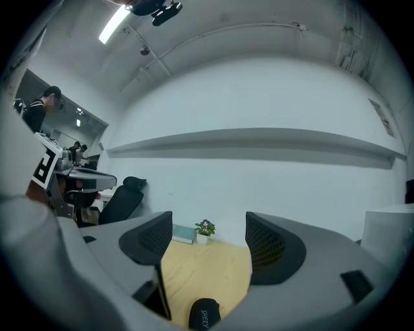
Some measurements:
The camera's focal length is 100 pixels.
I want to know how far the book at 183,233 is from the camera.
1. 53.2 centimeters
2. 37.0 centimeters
1. 53.2 centimeters
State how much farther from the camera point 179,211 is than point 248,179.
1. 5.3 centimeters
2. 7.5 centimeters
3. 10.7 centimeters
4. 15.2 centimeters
3. 10.7 centimeters
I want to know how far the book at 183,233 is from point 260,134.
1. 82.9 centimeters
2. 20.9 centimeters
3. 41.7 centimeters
1. 82.9 centimeters
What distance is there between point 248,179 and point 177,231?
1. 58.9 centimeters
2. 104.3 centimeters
1. 58.9 centimeters
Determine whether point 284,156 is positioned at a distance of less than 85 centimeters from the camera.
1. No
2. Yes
2. Yes
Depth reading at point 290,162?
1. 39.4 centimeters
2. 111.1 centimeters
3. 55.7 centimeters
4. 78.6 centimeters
3. 55.7 centimeters
